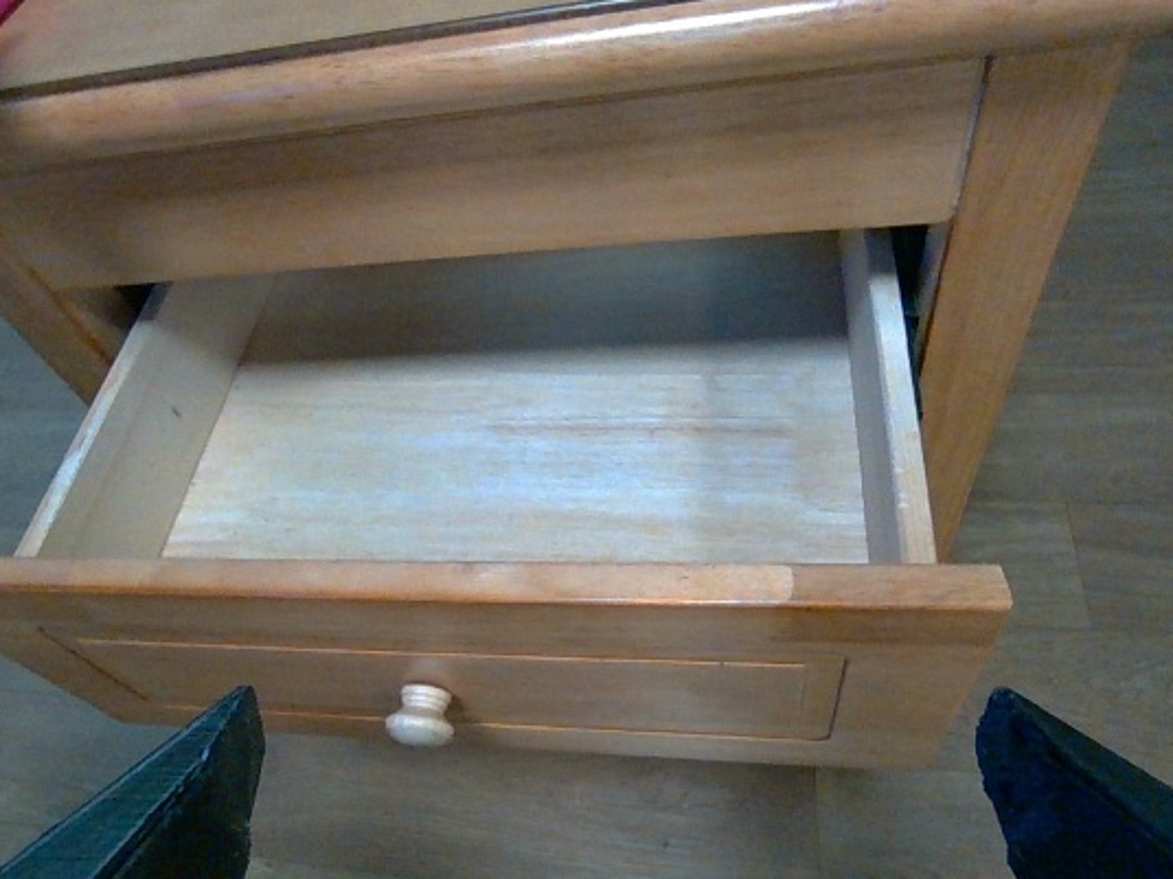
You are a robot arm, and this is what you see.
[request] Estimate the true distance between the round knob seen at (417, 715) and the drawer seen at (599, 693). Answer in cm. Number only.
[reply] 6.6
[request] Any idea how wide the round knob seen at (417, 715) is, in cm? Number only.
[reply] 2.0
